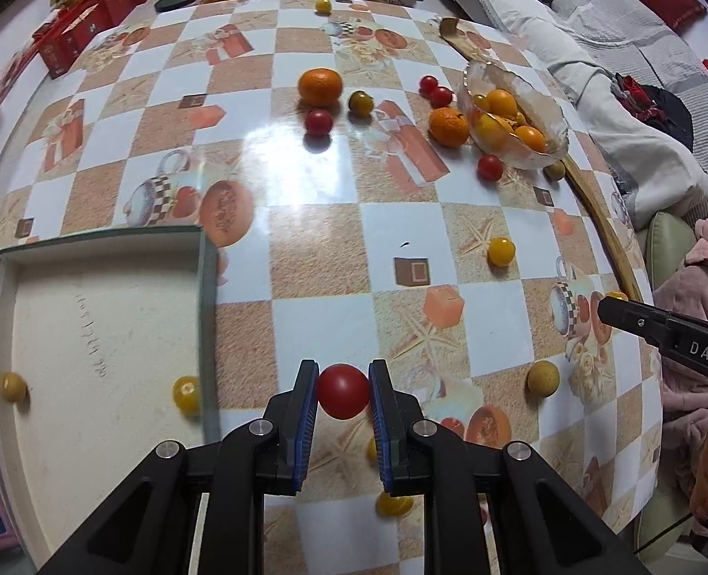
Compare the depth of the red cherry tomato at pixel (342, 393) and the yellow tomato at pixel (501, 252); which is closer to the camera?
the red cherry tomato
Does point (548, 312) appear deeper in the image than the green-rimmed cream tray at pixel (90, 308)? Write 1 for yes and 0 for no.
1
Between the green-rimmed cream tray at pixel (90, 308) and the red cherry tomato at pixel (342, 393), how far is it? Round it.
19 centimetres
